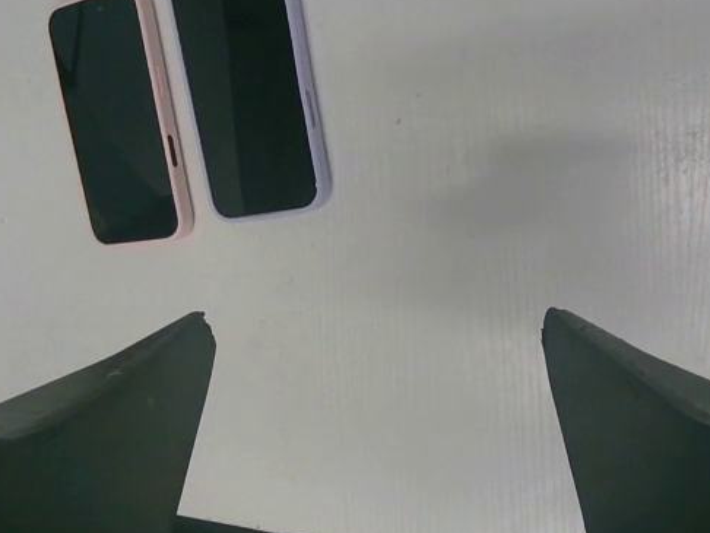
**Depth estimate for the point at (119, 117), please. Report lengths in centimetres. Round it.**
35 cm.

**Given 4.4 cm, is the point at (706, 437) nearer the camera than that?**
Nope.

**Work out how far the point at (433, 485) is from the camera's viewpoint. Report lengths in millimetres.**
331 mm.

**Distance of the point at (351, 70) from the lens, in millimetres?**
298 mm.

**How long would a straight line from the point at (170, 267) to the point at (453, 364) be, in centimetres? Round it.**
19 cm.

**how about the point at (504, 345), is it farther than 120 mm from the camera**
Yep.

